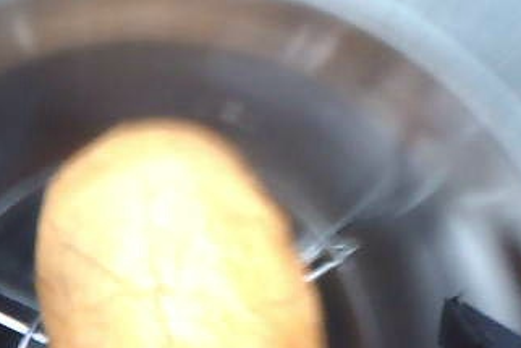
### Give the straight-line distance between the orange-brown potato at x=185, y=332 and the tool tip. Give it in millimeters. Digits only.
2

